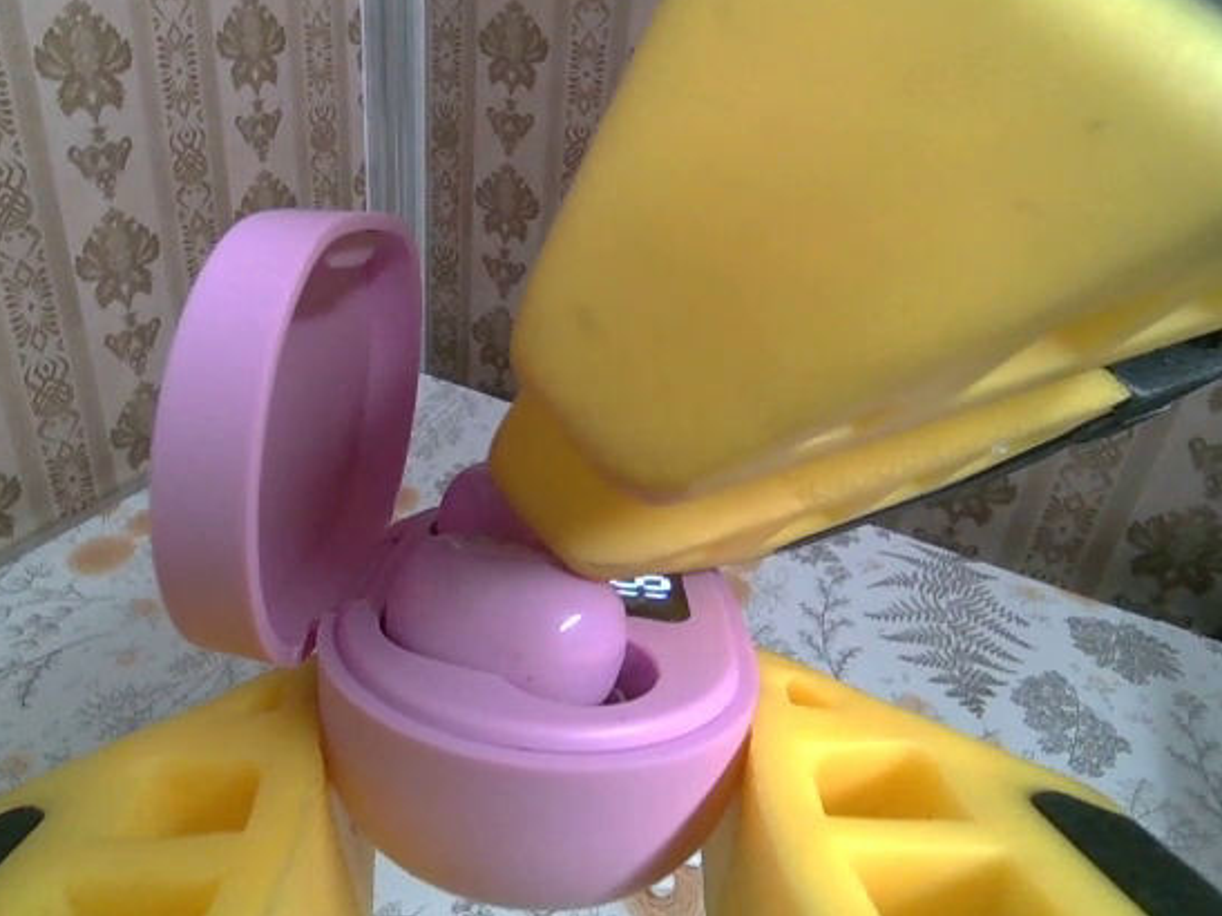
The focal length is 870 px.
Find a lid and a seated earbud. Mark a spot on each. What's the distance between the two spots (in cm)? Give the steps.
Lid: pixel (237, 441), depth ≈ 5.9 cm
Seated earbud: pixel (488, 606), depth ≈ 6.9 cm
Gap in the image plane ≈ 2.1 cm
Depth gap = 6.9 - 5.9 = 1.0 cm
Straight-line distance = sqrt(gap in the image plane^2 + depth gap^2) = sqrt(2.1^2 + 1.0^2) = 2.3 cm
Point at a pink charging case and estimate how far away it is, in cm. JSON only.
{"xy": [517, 798], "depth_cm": 6.1}
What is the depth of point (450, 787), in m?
0.06
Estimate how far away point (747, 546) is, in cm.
8.0
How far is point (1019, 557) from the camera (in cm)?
66.0
